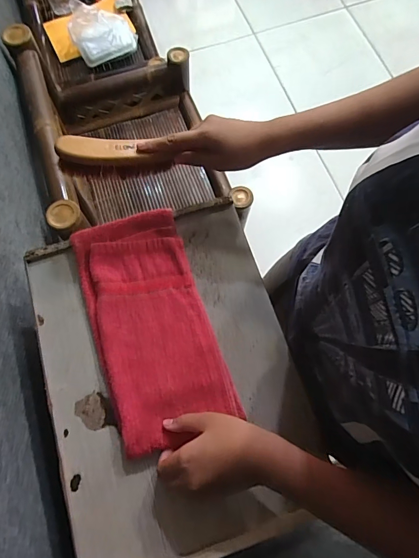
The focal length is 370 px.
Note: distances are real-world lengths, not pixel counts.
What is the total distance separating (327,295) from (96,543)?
36.1cm

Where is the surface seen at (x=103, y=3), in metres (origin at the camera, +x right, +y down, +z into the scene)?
(-0.356, -0.925, 1.157)

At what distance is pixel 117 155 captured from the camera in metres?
0.42

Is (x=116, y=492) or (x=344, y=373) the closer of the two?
(x=344, y=373)

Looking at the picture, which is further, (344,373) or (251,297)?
(251,297)

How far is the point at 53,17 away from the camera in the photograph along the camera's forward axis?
122.3cm

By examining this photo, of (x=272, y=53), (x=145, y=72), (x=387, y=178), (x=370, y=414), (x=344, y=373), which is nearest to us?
(x=387, y=178)

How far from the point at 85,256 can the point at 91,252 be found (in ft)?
0.04

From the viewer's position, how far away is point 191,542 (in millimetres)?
429

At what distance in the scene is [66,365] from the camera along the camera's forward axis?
463 mm

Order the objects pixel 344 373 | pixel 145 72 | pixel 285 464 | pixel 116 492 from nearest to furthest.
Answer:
pixel 344 373
pixel 285 464
pixel 116 492
pixel 145 72

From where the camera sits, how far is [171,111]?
47.62 inches

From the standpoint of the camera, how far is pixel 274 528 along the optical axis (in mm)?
439

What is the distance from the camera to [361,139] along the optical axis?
42.3 cm

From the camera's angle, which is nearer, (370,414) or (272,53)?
(370,414)

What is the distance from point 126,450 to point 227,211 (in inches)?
12.58

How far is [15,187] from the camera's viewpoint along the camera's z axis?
2.229 ft

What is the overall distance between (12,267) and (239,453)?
16.61 inches

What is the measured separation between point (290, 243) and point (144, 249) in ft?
3.67

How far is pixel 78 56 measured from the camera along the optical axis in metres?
1.16

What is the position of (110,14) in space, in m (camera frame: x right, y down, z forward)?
(-0.326, -0.876, 1.144)

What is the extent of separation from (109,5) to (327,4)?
1082mm

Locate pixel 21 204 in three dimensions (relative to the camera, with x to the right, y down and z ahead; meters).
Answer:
(-0.365, -0.147, 0.698)
